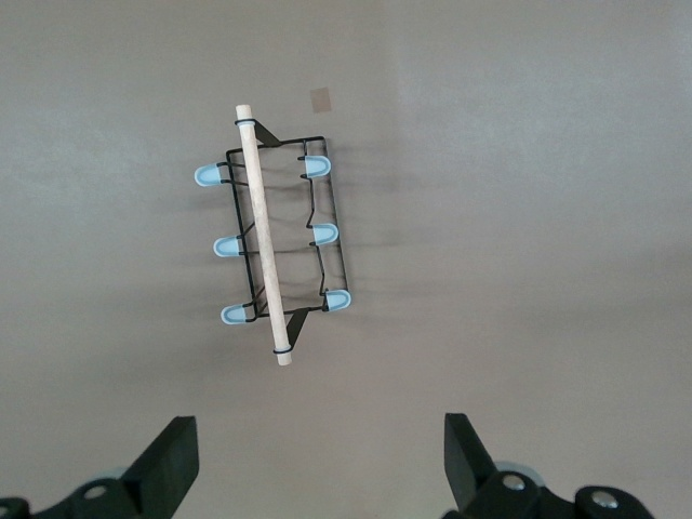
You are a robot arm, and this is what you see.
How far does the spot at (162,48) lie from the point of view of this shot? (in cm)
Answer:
53.4
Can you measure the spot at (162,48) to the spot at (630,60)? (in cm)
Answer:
60.3
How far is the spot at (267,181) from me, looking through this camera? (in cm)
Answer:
56.0
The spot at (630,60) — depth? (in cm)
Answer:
53.6
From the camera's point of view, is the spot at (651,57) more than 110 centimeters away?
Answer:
no
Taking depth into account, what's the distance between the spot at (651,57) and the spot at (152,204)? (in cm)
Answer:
68.1
